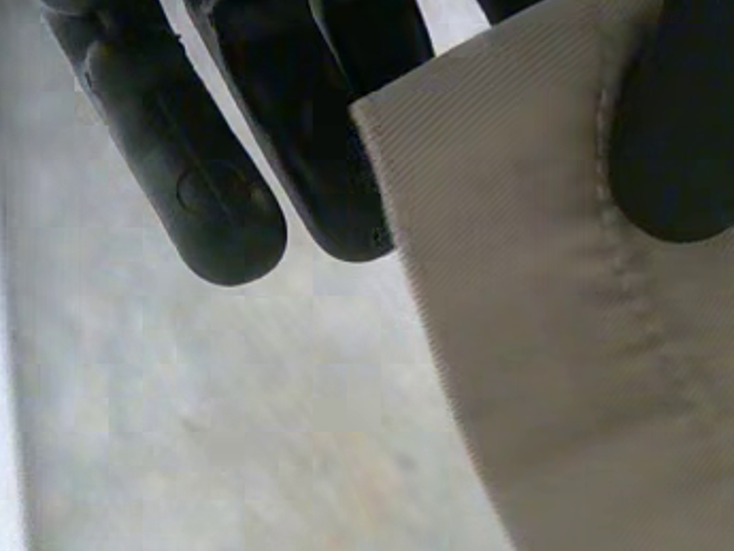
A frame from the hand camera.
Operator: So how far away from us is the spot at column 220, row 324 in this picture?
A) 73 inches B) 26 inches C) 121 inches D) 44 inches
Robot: D) 44 inches
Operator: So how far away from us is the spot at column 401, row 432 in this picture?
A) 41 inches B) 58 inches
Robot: A) 41 inches
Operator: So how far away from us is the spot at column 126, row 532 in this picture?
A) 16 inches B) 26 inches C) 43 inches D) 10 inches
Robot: C) 43 inches
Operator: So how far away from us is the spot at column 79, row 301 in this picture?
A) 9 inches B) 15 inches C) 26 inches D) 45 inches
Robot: D) 45 inches
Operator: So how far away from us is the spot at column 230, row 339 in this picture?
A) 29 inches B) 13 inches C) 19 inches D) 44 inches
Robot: D) 44 inches
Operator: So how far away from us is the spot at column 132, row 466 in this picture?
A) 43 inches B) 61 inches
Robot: A) 43 inches
